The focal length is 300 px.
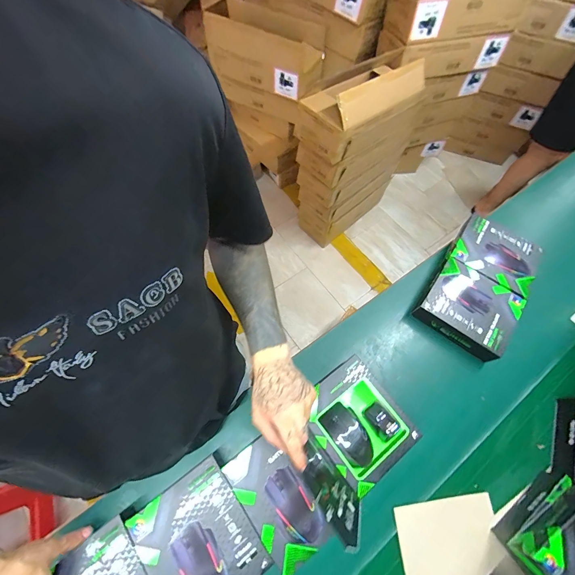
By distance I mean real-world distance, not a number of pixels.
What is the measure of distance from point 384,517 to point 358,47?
1.538 m

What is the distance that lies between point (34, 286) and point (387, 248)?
1.591 meters

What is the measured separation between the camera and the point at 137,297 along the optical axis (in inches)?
8.52

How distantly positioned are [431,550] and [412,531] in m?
0.040

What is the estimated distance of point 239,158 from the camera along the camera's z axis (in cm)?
26.2

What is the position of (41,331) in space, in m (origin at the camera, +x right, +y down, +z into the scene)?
(-0.155, 0.028, 0.187)

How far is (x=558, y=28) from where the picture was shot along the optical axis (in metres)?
1.298

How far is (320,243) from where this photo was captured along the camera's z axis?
62.25 inches

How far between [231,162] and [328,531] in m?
0.542

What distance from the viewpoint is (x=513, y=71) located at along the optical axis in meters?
1.442

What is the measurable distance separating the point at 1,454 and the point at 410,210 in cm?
180.3

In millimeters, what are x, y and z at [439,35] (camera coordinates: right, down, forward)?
(551, -912, 1078)

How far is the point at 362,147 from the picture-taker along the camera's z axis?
1.041 m

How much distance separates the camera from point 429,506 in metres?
0.609

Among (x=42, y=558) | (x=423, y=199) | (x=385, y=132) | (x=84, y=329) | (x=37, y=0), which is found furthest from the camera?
(x=423, y=199)

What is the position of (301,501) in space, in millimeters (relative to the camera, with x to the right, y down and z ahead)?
(23, 347, 484)

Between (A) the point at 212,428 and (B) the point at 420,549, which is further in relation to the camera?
(B) the point at 420,549

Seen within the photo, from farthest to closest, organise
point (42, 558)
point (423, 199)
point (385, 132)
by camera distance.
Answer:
point (423, 199)
point (385, 132)
point (42, 558)

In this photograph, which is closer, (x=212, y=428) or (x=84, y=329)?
(x=84, y=329)

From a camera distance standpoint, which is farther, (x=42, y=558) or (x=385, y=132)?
(x=385, y=132)

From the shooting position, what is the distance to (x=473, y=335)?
0.609m

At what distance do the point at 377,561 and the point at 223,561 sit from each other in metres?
0.286

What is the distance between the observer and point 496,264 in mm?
687
